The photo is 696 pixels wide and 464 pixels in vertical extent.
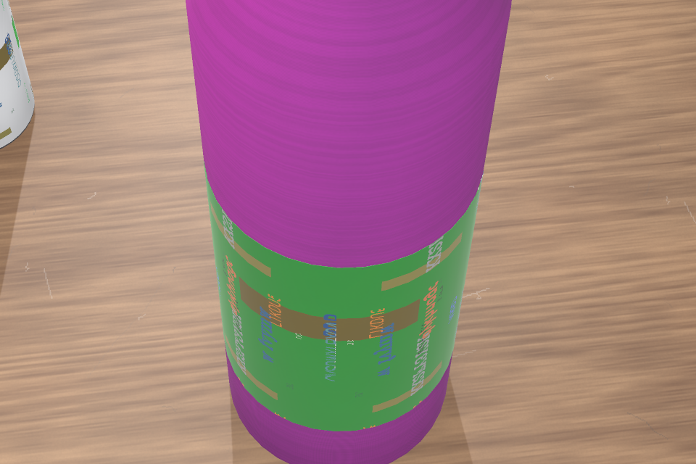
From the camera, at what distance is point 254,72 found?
14.39 inches

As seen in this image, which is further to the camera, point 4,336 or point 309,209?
point 4,336

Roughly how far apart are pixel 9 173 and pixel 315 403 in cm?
20.4

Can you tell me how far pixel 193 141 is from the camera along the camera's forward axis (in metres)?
0.64

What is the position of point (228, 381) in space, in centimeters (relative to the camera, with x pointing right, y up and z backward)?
(-4.8, -6.0, -58.0)

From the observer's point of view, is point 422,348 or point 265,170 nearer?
point 265,170

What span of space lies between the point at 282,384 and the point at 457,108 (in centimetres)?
15.9

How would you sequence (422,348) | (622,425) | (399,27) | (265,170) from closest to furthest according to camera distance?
1. (399,27)
2. (265,170)
3. (422,348)
4. (622,425)

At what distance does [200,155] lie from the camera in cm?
64.0

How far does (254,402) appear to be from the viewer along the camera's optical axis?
536 millimetres

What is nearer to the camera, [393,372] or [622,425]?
[393,372]

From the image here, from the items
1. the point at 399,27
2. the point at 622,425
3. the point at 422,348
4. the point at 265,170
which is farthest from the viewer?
the point at 622,425

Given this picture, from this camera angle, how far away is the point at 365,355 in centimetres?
47.7

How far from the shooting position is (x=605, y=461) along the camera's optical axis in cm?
56.4

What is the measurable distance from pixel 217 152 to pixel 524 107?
27.3 centimetres

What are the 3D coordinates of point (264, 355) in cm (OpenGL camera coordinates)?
(-2.9, -4.2, -49.5)

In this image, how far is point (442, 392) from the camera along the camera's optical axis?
1.829 feet

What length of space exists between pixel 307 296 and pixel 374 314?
2.3 cm

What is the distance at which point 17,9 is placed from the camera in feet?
2.24

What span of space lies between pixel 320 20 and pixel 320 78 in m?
0.01

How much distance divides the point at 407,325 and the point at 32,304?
7.76 inches

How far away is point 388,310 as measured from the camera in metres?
0.46

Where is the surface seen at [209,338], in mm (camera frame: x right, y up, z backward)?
(-56, -43, -591)
